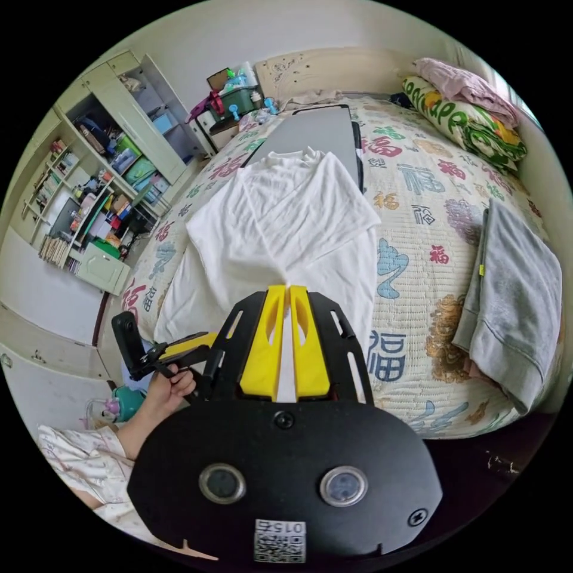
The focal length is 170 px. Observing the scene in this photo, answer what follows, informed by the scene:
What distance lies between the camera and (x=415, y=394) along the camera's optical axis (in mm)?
281

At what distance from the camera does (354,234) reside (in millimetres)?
423

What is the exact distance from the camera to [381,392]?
0.305m

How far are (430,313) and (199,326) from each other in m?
0.651

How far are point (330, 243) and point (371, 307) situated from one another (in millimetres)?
197

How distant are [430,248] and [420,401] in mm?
418

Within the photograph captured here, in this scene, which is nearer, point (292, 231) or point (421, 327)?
point (421, 327)

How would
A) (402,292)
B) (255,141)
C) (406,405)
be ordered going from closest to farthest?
1. (406,405)
2. (402,292)
3. (255,141)

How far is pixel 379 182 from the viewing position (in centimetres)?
50.5

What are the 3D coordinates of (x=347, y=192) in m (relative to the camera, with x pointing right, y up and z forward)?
(0.193, 0.321, 0.471)

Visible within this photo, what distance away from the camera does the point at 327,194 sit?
19.76 inches

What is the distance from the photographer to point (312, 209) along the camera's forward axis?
1.654 feet

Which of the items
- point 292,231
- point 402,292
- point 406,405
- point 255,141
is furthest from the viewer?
point 255,141

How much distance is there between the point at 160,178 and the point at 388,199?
383.5 cm

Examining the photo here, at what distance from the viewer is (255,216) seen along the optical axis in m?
0.563

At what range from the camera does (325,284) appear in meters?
0.409

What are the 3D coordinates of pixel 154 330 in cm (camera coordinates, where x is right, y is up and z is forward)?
(-60.0, -17.2, 60.4)

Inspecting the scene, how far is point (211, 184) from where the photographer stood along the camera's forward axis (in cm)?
89.2

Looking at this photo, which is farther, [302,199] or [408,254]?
[302,199]

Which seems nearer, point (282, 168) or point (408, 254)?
point (408, 254)

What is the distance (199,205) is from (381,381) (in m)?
1.114

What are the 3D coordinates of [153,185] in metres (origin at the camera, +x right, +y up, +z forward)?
(-2.570, 2.036, 2.216)

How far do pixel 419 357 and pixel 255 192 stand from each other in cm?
79.9
